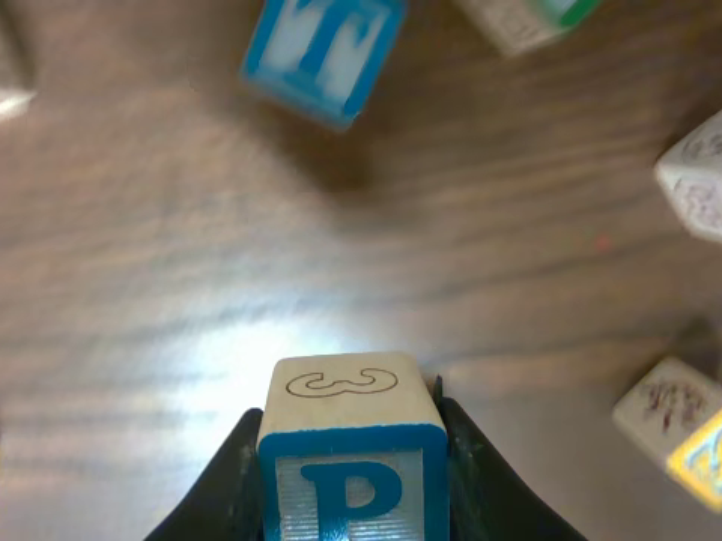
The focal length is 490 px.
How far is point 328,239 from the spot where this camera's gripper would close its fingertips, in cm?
7.8

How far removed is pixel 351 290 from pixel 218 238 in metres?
0.047

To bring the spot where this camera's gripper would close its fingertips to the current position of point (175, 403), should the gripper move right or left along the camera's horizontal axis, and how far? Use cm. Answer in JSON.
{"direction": "left", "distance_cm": 6.1}

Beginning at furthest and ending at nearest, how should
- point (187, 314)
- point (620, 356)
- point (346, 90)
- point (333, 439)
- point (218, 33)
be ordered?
point (620, 356) > point (187, 314) > point (218, 33) > point (346, 90) > point (333, 439)

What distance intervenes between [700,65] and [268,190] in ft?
0.458

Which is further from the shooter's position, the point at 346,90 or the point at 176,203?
the point at 176,203

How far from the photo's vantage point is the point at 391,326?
0.169m

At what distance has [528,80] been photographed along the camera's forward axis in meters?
0.150

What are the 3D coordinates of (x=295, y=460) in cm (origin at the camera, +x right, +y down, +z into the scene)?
(-1.0, 3.0, 7.7)

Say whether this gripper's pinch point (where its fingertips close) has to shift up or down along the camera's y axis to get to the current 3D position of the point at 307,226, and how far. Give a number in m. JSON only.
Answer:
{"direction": "up", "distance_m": 0.049}

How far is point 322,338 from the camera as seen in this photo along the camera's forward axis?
16.8 centimetres

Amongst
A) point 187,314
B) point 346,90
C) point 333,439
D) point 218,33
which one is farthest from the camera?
point 187,314

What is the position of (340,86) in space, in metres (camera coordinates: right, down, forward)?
(-0.005, -0.044, 0.117)

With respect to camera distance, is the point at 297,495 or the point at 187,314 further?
the point at 187,314

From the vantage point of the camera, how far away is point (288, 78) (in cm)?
11.5

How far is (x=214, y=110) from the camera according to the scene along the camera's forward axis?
0.144 metres

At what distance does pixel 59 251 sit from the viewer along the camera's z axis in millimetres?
151

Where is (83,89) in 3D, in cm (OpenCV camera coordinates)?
(-8.1, -5.3, 13.8)

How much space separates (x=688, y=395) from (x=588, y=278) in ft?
0.163

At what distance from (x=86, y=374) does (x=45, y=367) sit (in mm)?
14

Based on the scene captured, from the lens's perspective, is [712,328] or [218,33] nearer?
[218,33]

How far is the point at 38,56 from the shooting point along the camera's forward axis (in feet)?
0.441

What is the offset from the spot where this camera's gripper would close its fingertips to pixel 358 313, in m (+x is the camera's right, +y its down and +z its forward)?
(0.003, -0.020, 0.072)

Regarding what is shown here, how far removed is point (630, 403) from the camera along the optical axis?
0.181 metres

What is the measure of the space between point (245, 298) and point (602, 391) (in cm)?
13.5

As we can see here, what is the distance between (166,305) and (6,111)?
0.074 m

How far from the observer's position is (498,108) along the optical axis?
0.499 feet
